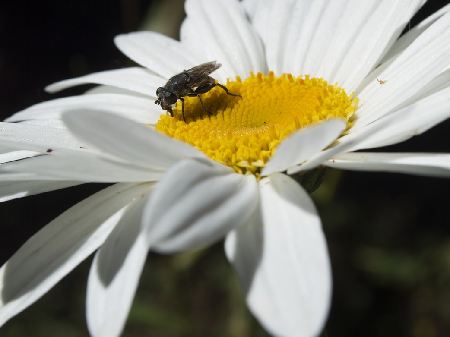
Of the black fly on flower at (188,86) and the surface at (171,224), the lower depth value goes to the surface at (171,224).
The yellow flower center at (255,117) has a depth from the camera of 89 mm.
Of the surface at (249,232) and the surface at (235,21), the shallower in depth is the surface at (249,232).
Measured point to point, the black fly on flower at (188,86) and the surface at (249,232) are 29 mm apart.
